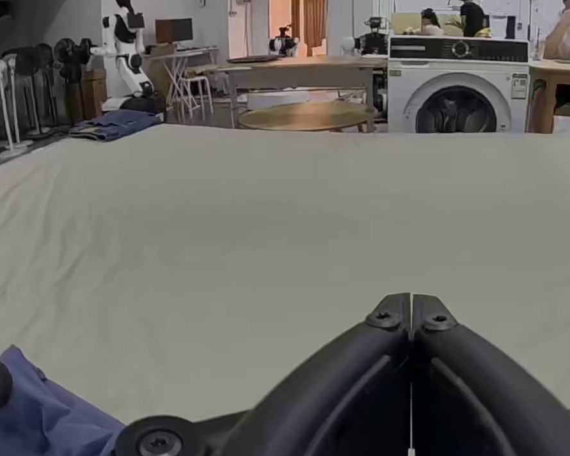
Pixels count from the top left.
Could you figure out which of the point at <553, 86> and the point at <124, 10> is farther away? the point at <124, 10>
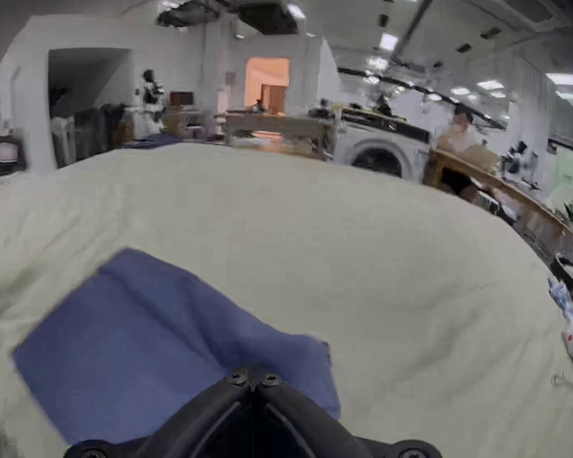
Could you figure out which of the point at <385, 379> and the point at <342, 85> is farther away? the point at <342, 85>
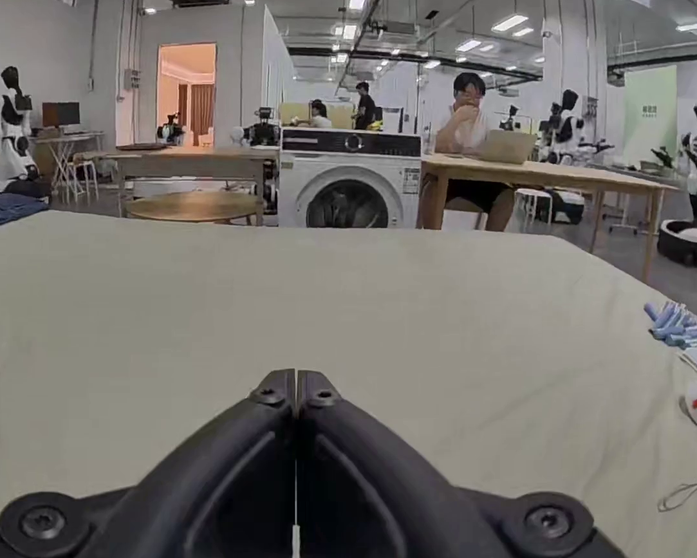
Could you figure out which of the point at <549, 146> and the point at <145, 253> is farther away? the point at <549, 146>
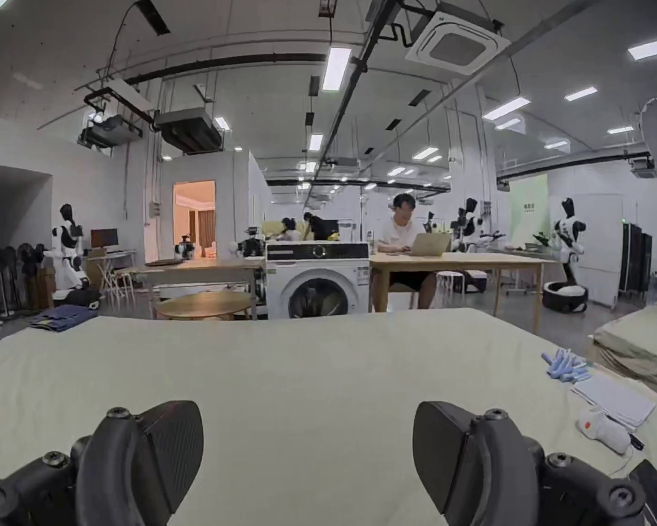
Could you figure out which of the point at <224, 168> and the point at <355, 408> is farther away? the point at <224, 168>
